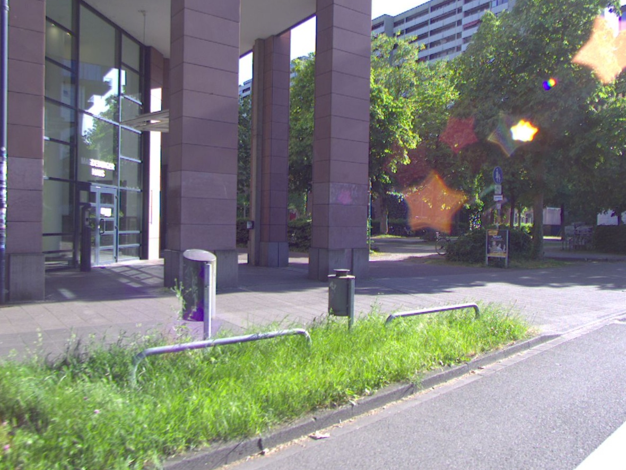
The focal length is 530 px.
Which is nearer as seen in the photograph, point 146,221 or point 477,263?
point 146,221

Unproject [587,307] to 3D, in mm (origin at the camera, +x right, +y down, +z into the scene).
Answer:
(5316, 1346, 10716)

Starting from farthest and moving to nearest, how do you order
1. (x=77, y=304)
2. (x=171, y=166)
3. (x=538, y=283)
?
(x=538, y=283)
(x=171, y=166)
(x=77, y=304)

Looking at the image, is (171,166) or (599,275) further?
(599,275)

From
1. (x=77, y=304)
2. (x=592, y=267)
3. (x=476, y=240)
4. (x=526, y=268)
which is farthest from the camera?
(x=476, y=240)

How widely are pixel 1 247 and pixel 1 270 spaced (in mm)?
339

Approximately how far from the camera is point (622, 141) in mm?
17202

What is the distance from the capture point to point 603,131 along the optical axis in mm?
17306

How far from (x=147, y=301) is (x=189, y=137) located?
3.24 meters

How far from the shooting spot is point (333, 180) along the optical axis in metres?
12.3

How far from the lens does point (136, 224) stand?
16.9m

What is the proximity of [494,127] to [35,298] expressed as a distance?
14.7 m

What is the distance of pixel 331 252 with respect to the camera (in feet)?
40.5

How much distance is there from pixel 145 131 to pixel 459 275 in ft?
34.5

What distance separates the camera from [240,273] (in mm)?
13016

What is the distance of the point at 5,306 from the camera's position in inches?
296

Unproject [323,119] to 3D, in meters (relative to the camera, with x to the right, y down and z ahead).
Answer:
(0.24, -2.64, 12.51)

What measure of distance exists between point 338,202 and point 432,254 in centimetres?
1083

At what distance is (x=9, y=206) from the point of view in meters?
8.06

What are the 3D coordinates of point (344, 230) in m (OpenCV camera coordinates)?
(0.72, -0.11, 12.62)

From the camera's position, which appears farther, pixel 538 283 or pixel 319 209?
pixel 538 283

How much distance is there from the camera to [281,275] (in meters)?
12.6

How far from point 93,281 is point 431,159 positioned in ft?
88.4
